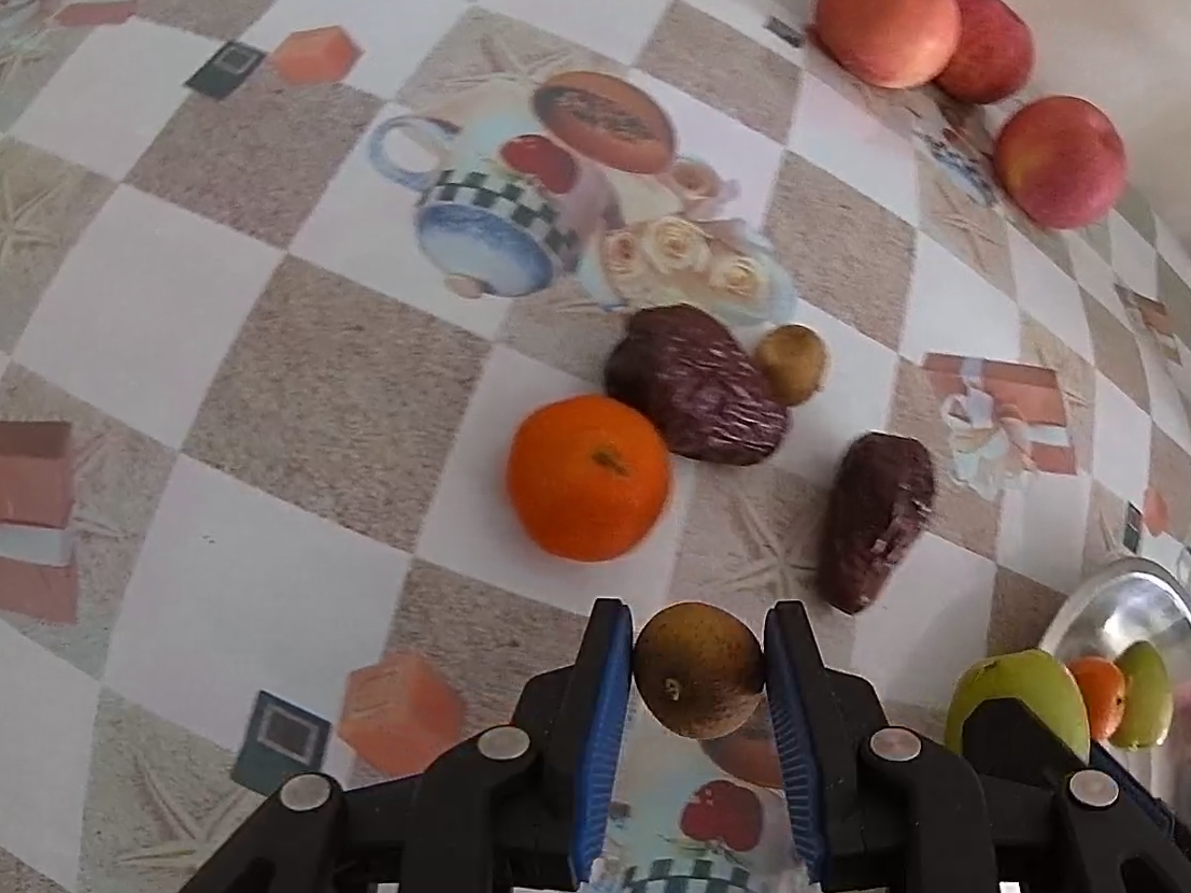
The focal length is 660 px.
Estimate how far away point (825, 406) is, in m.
0.215
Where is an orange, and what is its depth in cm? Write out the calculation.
Location: (585, 470)
Opposite edges: (563, 400), (615, 556)
Apparent span = √((615 − 563)² + (556 − 400)²) = 164 px
Actual span ≈ 3.7 cm
Distance from the camera = focal length × actual span ÷ apparent span = 660 × 3.7 ÷ 164 = 14.9 cm
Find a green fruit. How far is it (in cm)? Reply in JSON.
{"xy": [1148, 713], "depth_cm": 22.0}
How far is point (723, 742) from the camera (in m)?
0.169
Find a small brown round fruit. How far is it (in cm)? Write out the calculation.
Location: (693, 661)
Opposite edges: (654, 714), (744, 624)
Apparent span = √((744 − 654)² + (714 − 624)²) = 127 px
Actual span ≈ 2.3 cm
Distance from the camera = focal length × actual span ÷ apparent span = 660 × 2.3 ÷ 127 = 12.0 cm
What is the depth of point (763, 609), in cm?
18.6
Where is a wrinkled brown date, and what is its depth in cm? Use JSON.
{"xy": [676, 364], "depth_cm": 15.9}
